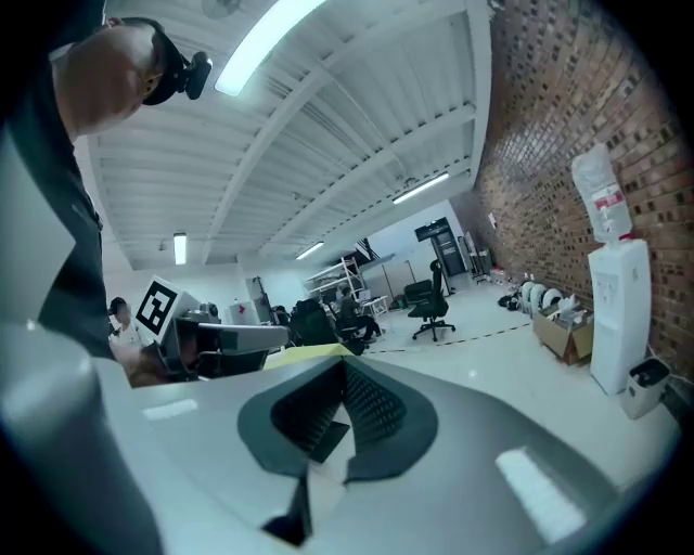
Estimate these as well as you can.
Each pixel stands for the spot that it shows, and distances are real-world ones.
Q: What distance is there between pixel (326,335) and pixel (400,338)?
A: 143.0 centimeters.
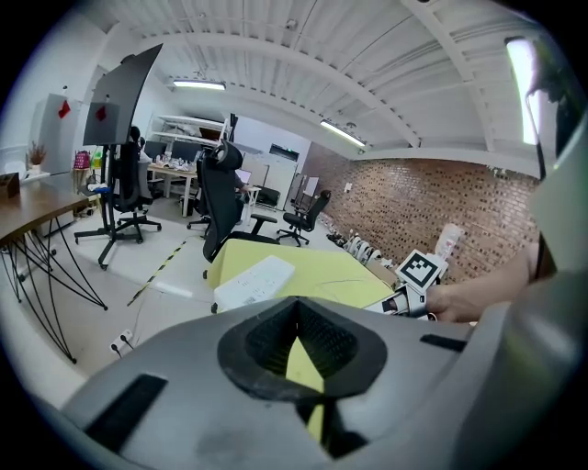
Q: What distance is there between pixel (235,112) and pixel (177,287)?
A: 406.8 centimeters.
